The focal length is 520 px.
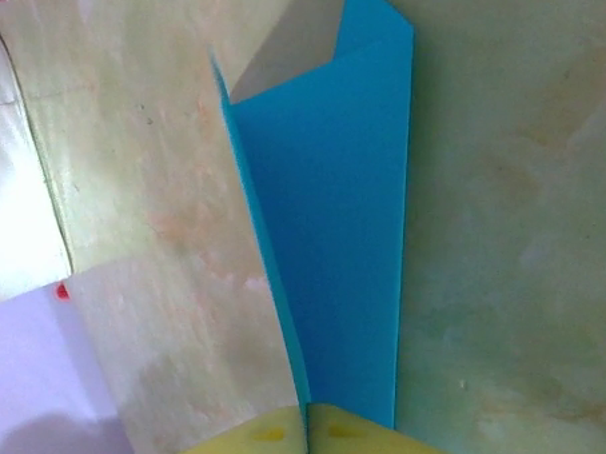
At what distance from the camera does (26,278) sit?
49.7cm

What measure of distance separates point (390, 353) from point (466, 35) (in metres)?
0.065

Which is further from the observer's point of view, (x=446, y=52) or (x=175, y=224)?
(x=175, y=224)

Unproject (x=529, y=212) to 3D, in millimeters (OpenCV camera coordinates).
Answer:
(36, -2, 84)

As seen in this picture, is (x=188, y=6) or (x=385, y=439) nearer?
(x=385, y=439)

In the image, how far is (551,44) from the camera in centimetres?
7.2

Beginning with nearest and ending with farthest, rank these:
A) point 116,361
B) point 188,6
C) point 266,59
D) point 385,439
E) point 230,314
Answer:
point 385,439, point 266,59, point 188,6, point 230,314, point 116,361

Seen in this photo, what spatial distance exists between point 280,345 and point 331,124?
10.3cm

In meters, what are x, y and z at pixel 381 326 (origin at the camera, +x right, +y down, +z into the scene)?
(0.016, 0.021, 0.108)

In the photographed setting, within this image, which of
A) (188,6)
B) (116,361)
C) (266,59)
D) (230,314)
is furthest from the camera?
(116,361)

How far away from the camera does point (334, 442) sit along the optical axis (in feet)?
0.249

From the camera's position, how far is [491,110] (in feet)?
0.272

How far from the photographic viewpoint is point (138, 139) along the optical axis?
0.226m

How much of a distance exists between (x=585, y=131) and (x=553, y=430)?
0.181 feet

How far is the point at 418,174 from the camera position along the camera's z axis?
100 mm

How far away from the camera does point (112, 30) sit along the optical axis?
0.677 ft

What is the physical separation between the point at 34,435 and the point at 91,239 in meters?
0.420

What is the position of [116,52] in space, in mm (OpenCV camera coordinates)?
(-76, -71, 211)

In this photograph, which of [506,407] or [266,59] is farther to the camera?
[266,59]

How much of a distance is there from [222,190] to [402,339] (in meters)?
0.082

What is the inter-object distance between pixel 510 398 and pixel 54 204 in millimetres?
475

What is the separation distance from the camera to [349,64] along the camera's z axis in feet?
0.295

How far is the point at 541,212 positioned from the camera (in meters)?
0.082
